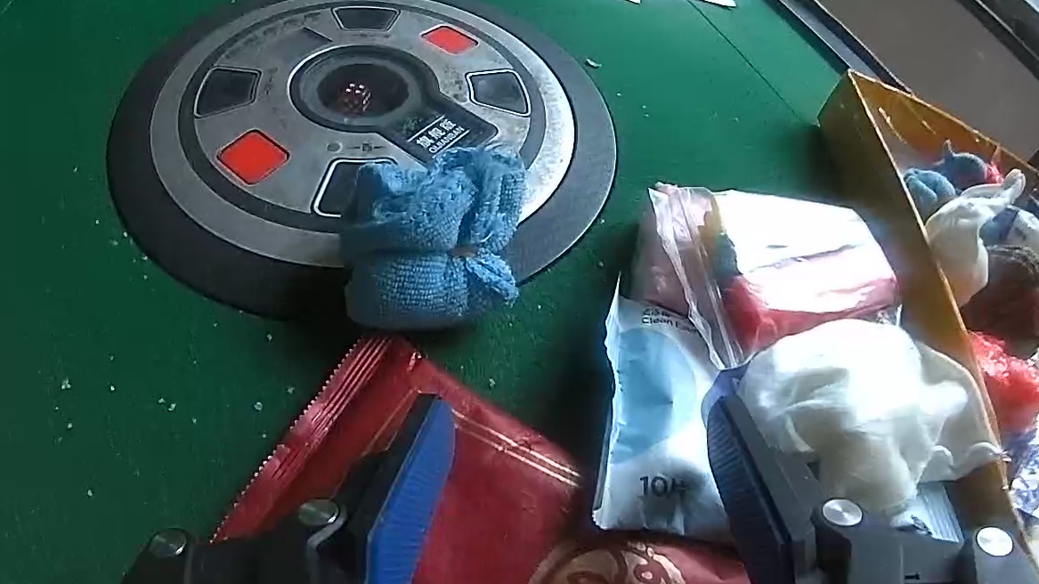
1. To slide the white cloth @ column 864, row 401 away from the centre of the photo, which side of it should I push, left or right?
Left.
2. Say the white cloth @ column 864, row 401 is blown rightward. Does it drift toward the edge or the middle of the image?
The edge.
